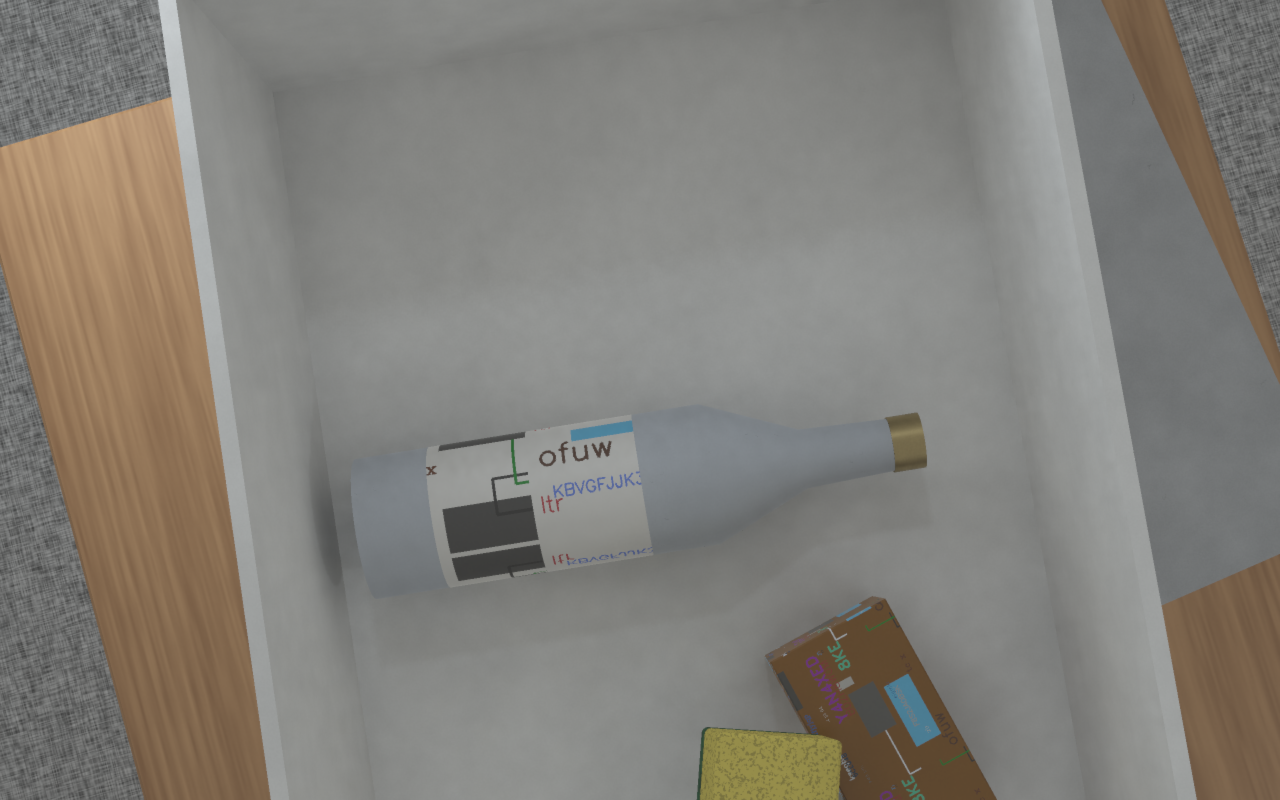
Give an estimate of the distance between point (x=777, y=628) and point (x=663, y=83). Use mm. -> About 312mm apart.
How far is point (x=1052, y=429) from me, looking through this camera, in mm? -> 991mm from the camera.
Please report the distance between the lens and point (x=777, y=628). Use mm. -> Roughly 1074mm from the viewpoint.
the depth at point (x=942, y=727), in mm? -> 996mm, roughly.
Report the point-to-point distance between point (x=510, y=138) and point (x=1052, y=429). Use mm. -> 344mm or so.
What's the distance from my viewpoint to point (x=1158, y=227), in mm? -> That's 1090mm.
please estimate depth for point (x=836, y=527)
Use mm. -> It's 1078mm away.
